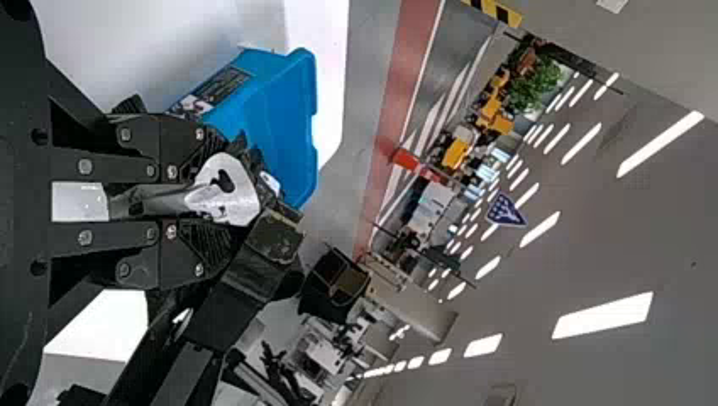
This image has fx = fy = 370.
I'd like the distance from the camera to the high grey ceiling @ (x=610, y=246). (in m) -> 3.7
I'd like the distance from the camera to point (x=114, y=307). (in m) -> 0.5
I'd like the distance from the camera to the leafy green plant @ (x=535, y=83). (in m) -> 9.8
